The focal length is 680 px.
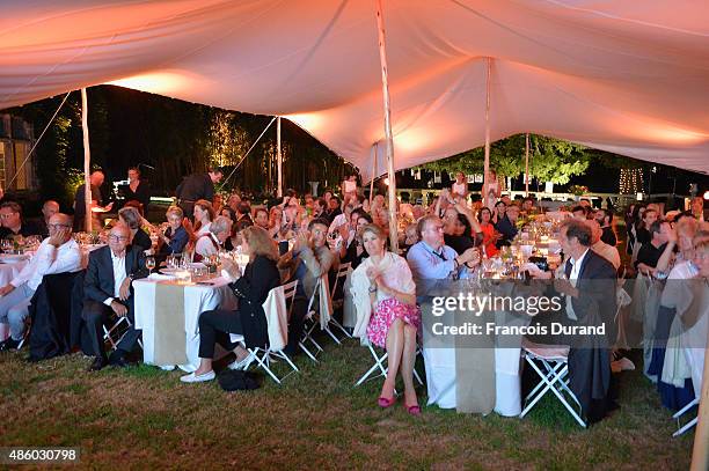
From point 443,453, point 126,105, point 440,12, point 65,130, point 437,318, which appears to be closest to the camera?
point 443,453

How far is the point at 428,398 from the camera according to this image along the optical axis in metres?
4.98

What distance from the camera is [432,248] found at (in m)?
5.29

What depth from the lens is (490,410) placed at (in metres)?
4.64

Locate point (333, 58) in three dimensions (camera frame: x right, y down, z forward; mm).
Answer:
(-244, -2016, 7734)

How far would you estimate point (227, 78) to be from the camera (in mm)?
8039

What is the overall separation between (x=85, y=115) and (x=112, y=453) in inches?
242

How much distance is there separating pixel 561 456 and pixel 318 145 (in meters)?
22.7

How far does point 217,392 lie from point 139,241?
2261mm

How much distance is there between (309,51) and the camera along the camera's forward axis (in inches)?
291

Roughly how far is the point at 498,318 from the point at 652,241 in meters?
2.63

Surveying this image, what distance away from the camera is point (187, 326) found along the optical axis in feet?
18.3

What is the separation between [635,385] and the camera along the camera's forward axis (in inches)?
208

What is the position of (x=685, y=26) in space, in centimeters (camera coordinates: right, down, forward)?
(208, -132, 427)

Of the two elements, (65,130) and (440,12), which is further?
(65,130)

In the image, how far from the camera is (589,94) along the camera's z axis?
9305 millimetres

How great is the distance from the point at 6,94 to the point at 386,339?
361 cm

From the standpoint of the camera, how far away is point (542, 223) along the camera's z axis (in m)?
10.2

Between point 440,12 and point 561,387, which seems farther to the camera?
point 440,12

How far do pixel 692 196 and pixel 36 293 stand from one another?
66.0 feet

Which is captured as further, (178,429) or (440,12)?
(440,12)

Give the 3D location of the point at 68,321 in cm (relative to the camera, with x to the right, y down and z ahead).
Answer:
(-258, 77, 613)

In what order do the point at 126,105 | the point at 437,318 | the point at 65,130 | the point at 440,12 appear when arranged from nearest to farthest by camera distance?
the point at 437,318 → the point at 440,12 → the point at 65,130 → the point at 126,105
